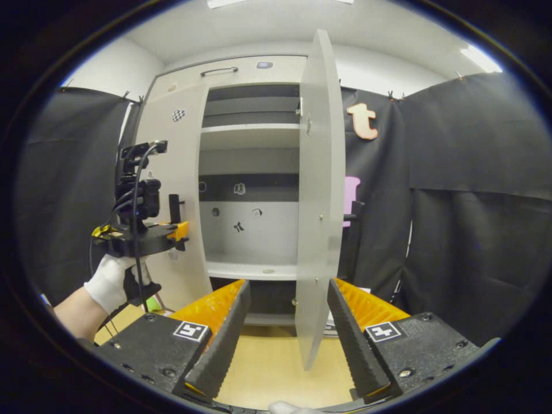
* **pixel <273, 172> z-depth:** 28 inches
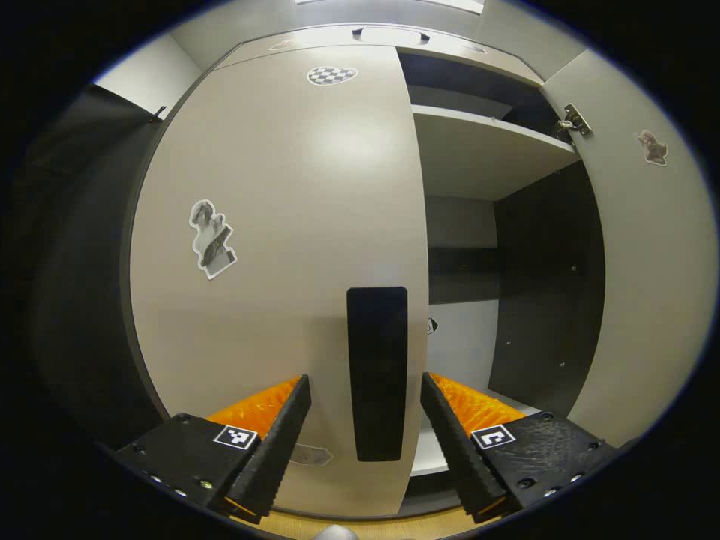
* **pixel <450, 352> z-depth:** 17 inches
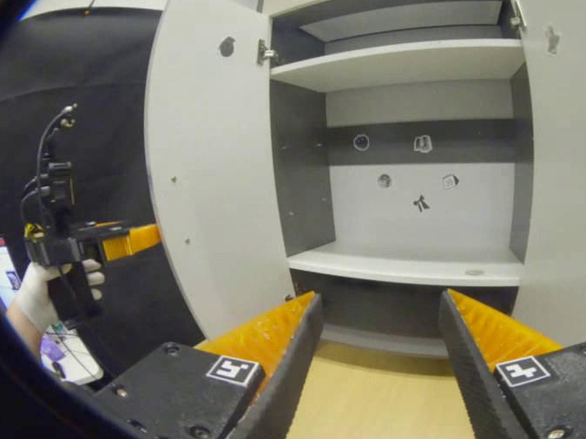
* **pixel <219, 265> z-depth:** 19 inches
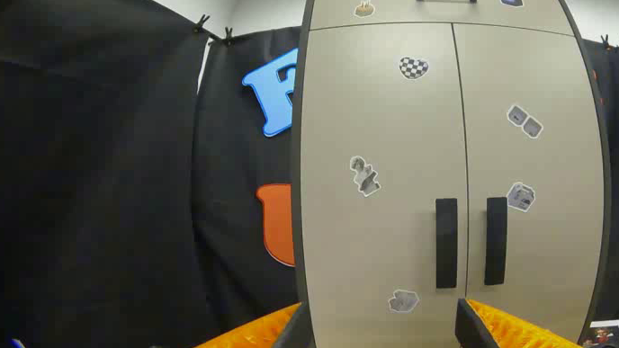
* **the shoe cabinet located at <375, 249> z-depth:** 16 inches
